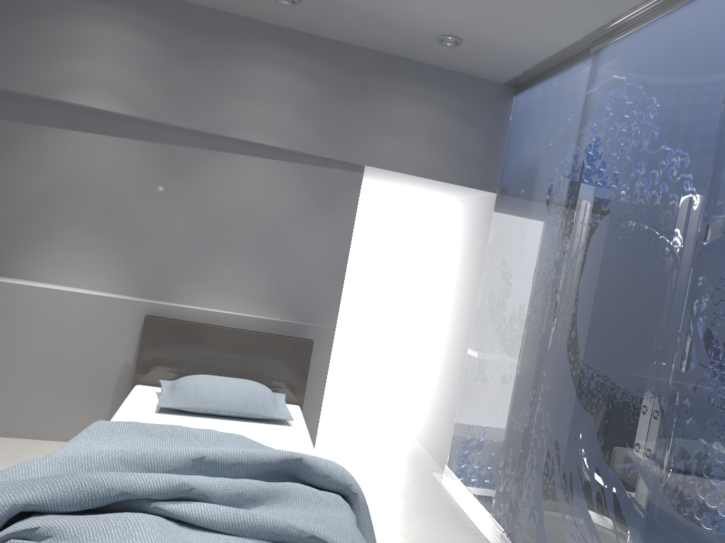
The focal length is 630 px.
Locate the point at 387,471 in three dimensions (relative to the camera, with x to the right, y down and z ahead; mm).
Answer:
(170, 1356, 4242)

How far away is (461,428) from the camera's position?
4.24m

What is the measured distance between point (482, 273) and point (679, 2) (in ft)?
6.89

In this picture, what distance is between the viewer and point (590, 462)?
2724 millimetres

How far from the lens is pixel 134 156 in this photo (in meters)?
3.90

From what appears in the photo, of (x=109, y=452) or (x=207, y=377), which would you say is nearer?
(x=109, y=452)

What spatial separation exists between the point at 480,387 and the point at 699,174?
2.08 m

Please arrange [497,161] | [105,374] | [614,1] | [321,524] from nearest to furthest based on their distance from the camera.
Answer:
[321,524], [614,1], [105,374], [497,161]

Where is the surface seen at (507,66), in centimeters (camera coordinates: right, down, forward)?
(91, -130, 396)

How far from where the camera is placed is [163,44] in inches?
151

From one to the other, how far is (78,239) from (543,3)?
2960 mm

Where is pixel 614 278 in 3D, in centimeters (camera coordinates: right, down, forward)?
(112, 3, 278)

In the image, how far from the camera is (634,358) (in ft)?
8.37

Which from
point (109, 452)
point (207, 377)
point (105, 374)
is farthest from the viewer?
point (105, 374)

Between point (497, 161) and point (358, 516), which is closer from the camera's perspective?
point (358, 516)

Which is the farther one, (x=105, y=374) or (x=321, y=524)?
(x=105, y=374)

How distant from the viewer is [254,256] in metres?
4.07

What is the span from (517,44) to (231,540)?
9.76 feet

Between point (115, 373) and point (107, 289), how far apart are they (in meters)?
0.53

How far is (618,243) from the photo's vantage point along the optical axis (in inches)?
110

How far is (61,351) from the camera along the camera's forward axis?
12.1ft

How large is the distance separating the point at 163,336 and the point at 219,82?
1.61 m

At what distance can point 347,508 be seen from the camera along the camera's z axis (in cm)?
233
